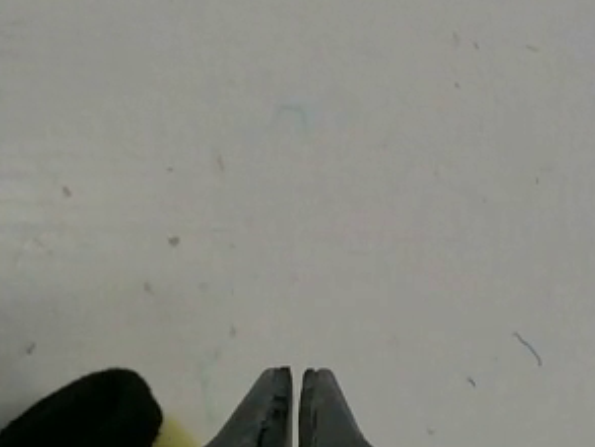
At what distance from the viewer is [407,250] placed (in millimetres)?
288

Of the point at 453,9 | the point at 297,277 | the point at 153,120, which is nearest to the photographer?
the point at 153,120

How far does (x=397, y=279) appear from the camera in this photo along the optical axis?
0.924 feet

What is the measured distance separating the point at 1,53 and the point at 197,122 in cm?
5.8

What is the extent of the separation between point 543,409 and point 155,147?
0.684 feet

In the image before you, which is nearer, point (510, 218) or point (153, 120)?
point (153, 120)

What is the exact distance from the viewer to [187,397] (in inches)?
8.50

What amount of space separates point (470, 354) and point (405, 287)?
44mm

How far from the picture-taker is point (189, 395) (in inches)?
8.52

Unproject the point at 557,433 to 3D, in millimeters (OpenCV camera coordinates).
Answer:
(114, 92, 338)

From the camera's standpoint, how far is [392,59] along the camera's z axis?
0.987 feet

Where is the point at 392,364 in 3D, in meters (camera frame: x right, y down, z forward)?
(0.033, 0.049, 0.273)

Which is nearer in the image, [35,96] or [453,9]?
[35,96]

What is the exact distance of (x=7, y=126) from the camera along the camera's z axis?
195 millimetres

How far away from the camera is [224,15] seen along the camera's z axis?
247 mm

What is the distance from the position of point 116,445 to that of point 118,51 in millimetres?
115

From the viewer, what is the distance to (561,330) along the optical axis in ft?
1.16

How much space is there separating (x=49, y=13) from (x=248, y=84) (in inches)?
2.56

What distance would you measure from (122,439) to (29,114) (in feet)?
0.30

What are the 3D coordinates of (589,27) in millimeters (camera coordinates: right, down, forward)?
(158, -106, 421)

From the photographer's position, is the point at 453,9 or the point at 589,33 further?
the point at 589,33

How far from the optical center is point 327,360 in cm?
25.3

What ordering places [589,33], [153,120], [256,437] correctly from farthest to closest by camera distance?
[589,33], [153,120], [256,437]
